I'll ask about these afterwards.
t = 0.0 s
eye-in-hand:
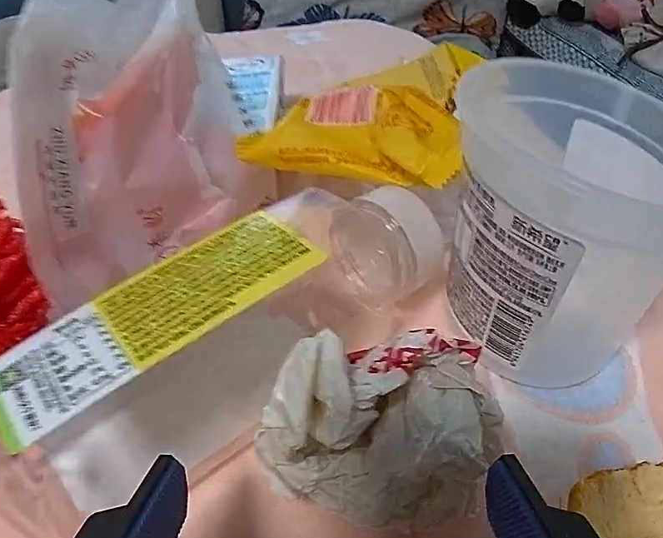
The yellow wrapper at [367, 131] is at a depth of 20 cm.
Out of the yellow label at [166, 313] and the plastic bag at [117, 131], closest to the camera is the yellow label.
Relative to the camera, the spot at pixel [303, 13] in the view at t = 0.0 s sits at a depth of 98 cm.
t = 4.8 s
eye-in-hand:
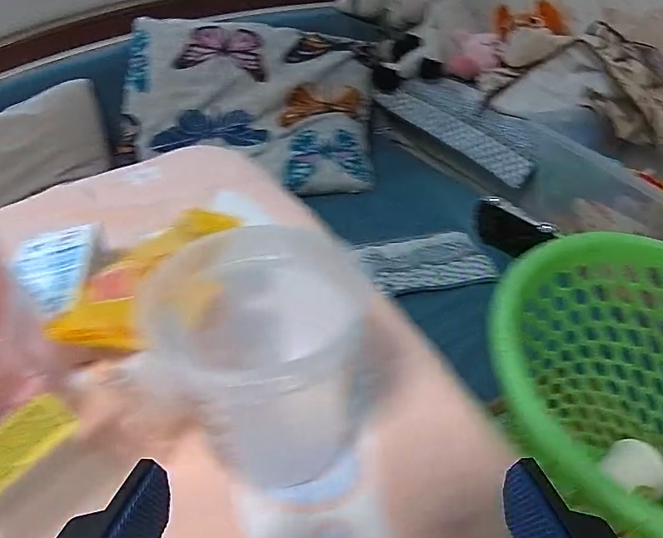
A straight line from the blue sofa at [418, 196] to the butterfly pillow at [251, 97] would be 43 cm long.
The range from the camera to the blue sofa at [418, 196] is 109 cm.
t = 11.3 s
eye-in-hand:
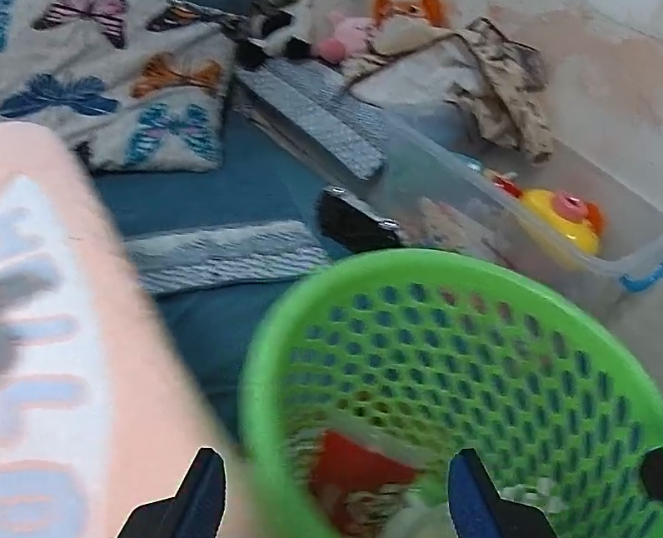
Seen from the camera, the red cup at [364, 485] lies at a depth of 31 cm.
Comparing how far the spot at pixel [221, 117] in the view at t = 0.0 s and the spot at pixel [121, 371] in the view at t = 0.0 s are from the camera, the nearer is the spot at pixel [121, 371] in the view at t = 0.0 s.
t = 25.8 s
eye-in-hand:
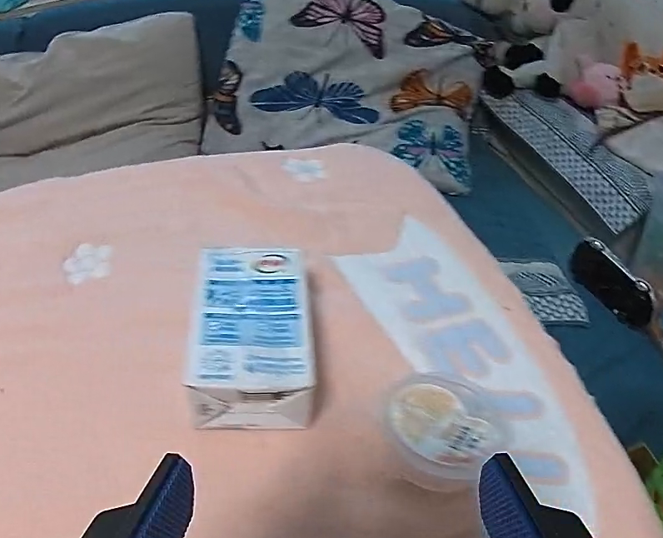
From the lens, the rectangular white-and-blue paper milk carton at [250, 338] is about 26 cm away.
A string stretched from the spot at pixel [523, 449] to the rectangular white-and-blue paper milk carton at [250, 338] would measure 17 cm.
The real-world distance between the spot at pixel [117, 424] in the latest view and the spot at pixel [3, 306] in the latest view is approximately 14 cm.
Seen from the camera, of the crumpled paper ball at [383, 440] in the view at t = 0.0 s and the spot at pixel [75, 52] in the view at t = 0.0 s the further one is the spot at pixel [75, 52] in the view at t = 0.0 s.
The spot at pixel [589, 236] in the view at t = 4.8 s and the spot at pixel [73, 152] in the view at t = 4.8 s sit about 107 cm from each other.
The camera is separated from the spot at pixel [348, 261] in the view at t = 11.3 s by 33 cm.
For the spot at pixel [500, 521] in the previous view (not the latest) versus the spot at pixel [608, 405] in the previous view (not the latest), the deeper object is the spot at pixel [608, 405] in the previous view (not the latest).
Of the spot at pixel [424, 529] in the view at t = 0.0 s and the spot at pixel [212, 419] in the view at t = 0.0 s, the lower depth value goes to the spot at pixel [424, 529] in the view at t = 0.0 s.
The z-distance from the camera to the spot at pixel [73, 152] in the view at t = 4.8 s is 104 cm.
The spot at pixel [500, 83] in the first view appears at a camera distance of 16 cm.
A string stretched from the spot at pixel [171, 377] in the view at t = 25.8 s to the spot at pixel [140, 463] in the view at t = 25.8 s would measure 6 cm.
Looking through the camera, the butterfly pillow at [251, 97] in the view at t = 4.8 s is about 111 cm away.
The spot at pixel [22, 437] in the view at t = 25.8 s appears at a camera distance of 24 cm.
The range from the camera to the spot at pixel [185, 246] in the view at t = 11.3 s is 83 cm.
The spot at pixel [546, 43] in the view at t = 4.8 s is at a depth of 92 cm.
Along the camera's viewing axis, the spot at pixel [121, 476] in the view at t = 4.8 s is 23 cm out.
